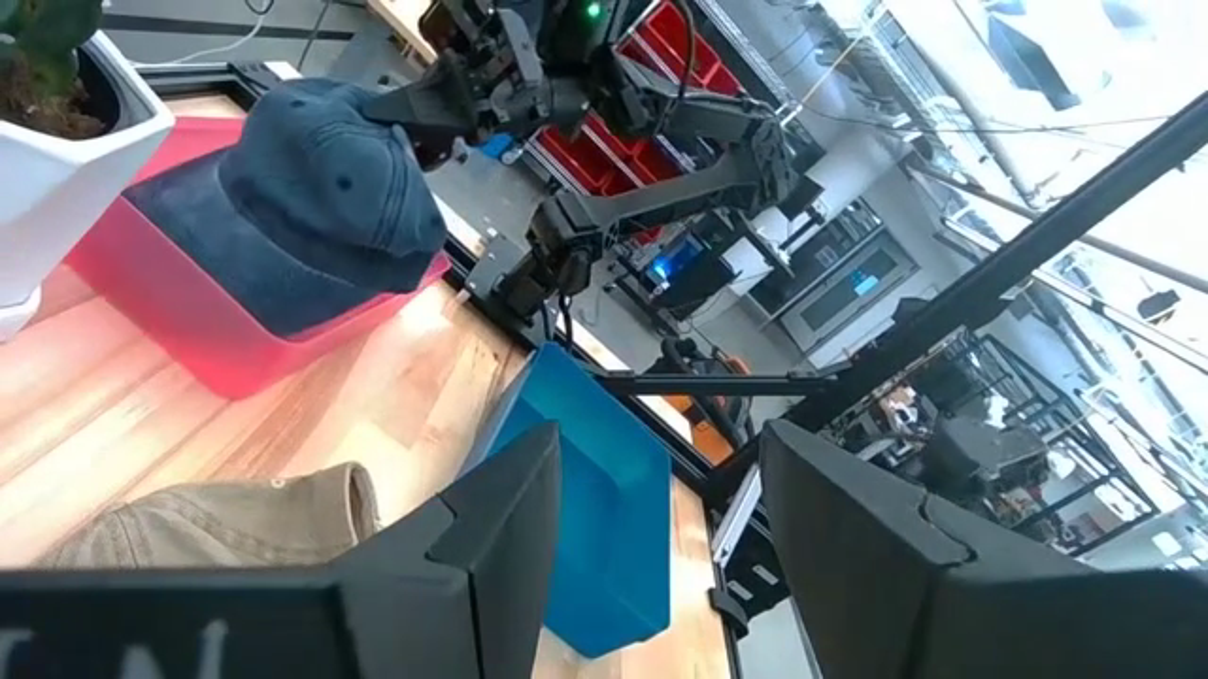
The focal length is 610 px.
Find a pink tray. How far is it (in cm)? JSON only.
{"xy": [127, 261], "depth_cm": 35.1}
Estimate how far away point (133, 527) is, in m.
0.28
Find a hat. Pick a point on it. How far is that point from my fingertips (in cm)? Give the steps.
Where the fingertips would meet: pixel (665, 452), depth ≈ 11.0 cm
Hat: pixel (299, 214), depth ≈ 40.6 cm
Forward = object depth − fingertip depth = 40.6 − 11.0 = 29.6 cm
Right of the fingertips ≈ -21.7 cm
Down from the fingertips ≈ -10.7 cm
Straight-line distance = √(forward² + right² + down²) = √(29.6² + (-21.7)² + (-10.7)²) = 38.2 cm
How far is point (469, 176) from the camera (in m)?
3.51
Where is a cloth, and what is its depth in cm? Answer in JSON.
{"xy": [240, 525], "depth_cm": 31.8}
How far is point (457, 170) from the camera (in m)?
3.40
